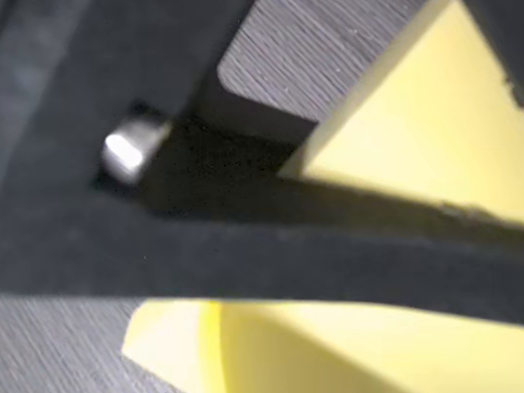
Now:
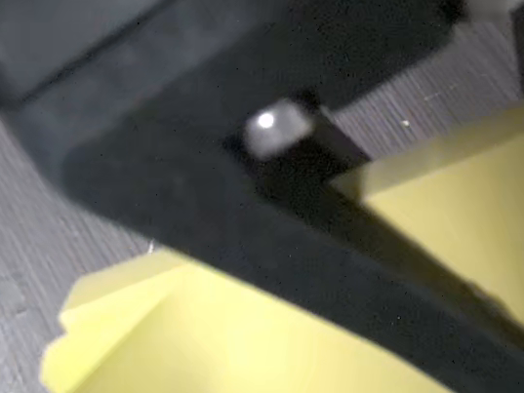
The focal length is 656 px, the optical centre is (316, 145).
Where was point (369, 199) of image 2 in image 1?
moved
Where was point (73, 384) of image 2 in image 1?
moved
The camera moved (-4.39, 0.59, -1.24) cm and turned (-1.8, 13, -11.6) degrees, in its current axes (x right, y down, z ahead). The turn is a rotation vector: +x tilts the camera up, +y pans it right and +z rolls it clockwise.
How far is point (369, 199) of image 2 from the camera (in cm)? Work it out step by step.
Same point in image 1: it moved, so can't triangulate
Estimated depth: about 7.9 cm
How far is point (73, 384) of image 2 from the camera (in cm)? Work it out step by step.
Same point in image 1: it moved, so can't triangulate
Estimated depth: about 8.7 cm
